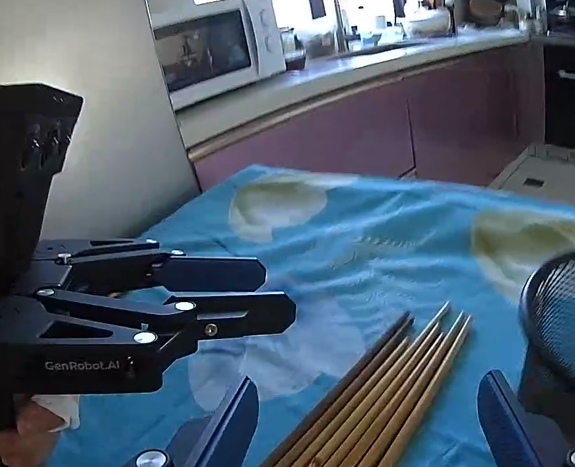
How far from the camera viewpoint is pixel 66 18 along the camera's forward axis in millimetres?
437

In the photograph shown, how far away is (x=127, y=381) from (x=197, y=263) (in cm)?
9.9

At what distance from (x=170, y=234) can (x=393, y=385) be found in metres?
0.363

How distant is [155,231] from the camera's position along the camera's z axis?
524 mm

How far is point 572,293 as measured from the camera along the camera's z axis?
0.140m

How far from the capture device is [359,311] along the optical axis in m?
0.294

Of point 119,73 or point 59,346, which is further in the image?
point 119,73

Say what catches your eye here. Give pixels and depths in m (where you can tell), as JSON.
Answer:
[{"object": "mesh cup", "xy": [574, 324]}, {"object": "microwave", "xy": [212, 45], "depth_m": 0.924}]

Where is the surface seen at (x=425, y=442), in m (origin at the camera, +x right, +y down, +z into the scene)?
(0.070, 0.111, 0.185)

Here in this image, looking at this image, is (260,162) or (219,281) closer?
(219,281)

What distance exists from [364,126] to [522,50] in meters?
1.539

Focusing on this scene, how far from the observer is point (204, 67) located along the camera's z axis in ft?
3.058

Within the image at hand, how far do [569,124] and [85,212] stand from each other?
242.3 centimetres

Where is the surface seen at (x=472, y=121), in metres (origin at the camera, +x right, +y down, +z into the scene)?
(0.756, -0.494, 1.544)

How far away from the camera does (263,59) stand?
39.86 inches

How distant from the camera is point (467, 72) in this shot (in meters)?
1.444

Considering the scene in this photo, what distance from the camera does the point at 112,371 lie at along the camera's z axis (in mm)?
124

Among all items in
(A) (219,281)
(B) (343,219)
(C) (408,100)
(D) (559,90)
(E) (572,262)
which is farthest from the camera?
(D) (559,90)
